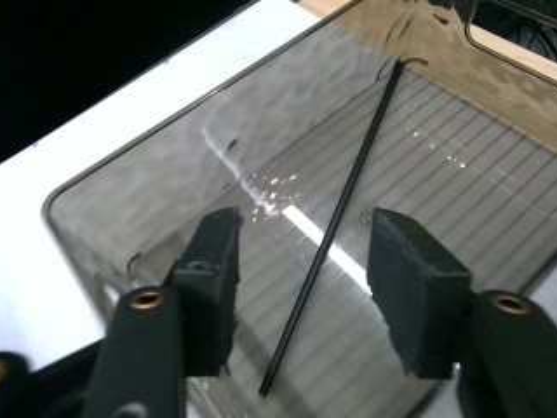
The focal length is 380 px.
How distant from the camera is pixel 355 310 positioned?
0.645 feet

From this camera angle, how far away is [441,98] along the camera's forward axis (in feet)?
0.852

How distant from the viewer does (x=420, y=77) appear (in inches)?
10.70

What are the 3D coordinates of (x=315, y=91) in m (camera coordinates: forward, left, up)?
(0.240, -0.024, 0.074)

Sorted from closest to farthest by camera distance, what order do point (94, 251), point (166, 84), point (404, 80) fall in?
point (94, 251) → point (404, 80) → point (166, 84)

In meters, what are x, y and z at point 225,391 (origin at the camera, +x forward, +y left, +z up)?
(0.188, 0.027, -0.091)

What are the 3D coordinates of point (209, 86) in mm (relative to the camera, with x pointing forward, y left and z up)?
(298, 54, 97)

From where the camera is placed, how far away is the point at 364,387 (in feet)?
0.587

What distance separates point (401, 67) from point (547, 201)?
133 millimetres

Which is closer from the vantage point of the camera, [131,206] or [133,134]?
[131,206]

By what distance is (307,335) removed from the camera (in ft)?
0.638

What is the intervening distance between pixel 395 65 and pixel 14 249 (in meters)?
0.295

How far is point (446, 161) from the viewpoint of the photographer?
0.235m

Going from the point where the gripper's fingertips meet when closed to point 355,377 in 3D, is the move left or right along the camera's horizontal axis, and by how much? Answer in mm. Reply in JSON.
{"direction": "right", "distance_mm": 31}

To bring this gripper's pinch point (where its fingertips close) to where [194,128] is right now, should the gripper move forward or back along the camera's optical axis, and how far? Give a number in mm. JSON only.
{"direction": "forward", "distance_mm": 80}

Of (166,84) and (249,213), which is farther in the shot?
(166,84)

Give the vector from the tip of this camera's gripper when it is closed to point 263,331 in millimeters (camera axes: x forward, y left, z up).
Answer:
(86, 13, -58)

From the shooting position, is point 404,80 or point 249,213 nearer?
point 249,213

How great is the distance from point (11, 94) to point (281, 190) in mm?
286

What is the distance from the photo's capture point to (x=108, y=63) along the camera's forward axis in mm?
385

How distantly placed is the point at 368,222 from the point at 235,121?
0.095 meters

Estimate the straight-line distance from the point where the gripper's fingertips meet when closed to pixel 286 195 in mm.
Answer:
125

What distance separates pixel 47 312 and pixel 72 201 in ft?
0.312

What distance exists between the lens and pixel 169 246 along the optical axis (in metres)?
0.230

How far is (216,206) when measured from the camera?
0.787 feet

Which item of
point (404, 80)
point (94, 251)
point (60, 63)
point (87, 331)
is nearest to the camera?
point (94, 251)

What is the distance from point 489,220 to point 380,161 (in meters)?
0.071
